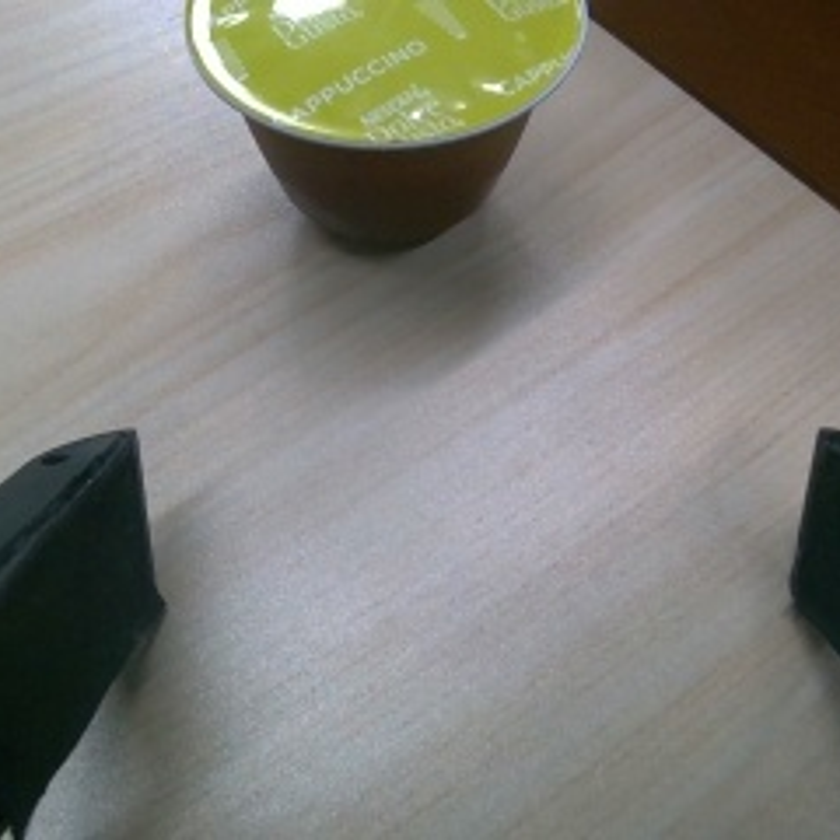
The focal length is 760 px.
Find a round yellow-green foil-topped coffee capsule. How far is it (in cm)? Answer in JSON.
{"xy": [348, 71], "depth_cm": 9.6}
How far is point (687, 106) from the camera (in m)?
0.14
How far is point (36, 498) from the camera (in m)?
0.07
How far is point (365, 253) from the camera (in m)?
0.13
